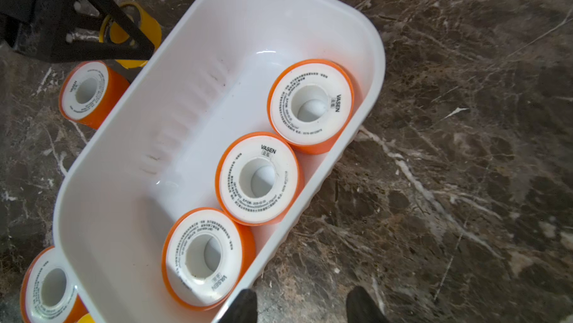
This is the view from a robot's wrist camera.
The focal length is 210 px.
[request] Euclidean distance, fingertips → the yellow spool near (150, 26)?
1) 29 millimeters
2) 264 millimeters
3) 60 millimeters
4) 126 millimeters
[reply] 2
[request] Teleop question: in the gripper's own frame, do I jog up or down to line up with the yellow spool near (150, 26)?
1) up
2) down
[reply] 1
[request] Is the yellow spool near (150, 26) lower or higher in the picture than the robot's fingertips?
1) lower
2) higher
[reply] 2
